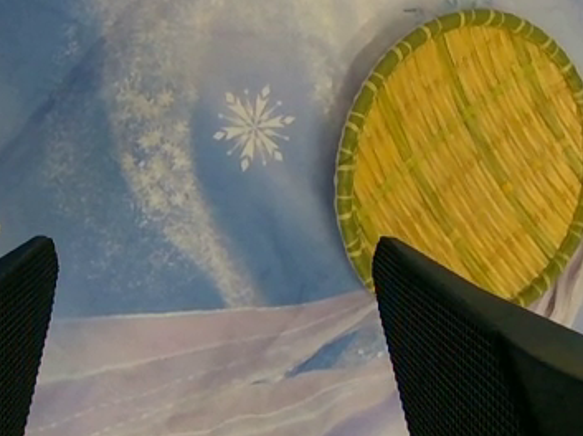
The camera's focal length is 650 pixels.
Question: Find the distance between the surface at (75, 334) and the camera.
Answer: approximately 30 centimetres

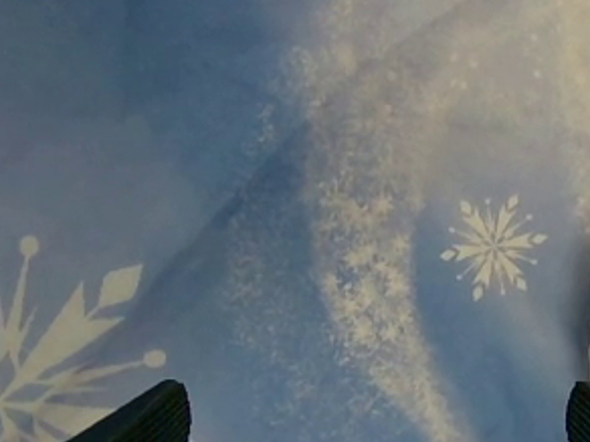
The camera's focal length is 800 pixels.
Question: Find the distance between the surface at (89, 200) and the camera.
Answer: approximately 27 centimetres

